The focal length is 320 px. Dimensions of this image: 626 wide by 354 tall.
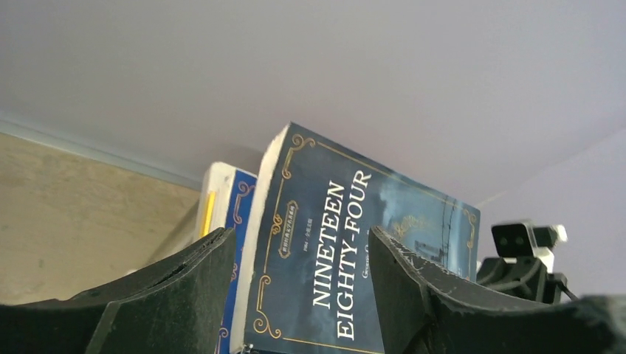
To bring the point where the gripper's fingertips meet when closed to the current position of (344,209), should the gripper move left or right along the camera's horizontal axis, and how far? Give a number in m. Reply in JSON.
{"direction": "right", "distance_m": 0.027}

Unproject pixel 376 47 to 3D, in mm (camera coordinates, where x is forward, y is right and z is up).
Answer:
(478, 88, 200)

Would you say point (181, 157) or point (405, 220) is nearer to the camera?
point (405, 220)

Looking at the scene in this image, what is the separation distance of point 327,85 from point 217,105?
7.54 inches

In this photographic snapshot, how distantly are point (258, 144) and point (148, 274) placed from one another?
21.87 inches

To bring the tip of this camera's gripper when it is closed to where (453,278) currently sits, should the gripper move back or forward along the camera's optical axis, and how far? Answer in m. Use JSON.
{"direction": "back", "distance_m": 0.061}

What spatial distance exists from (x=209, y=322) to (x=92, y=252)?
1.638ft

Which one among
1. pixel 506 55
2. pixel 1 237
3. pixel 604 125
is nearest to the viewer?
pixel 1 237

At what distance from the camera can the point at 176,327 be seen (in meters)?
0.085

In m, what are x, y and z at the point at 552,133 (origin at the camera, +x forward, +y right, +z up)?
(0.694, 0.520, 0.102)

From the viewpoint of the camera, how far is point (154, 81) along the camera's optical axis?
0.493 meters

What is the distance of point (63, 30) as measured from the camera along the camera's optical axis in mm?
417

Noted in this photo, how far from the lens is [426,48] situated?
486 mm

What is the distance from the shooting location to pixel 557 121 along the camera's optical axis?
2.167 ft

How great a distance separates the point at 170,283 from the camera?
0.081 meters

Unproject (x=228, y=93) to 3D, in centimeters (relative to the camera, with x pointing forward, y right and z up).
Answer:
(52.5, -14.8, 14.4)

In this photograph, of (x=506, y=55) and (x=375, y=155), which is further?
(x=375, y=155)

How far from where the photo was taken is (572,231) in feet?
2.446

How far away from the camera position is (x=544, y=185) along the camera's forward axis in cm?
82.2

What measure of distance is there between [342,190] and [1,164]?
0.556m

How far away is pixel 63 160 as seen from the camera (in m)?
0.535

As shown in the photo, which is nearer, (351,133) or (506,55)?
(506,55)

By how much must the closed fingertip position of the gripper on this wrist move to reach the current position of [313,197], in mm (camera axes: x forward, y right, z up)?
(74, 5, 13)

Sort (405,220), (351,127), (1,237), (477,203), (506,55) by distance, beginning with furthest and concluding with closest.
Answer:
(477,203) > (351,127) > (506,55) > (1,237) > (405,220)

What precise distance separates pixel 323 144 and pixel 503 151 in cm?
65.4

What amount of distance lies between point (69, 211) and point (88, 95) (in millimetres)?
188

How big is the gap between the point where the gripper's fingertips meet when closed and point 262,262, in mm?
55
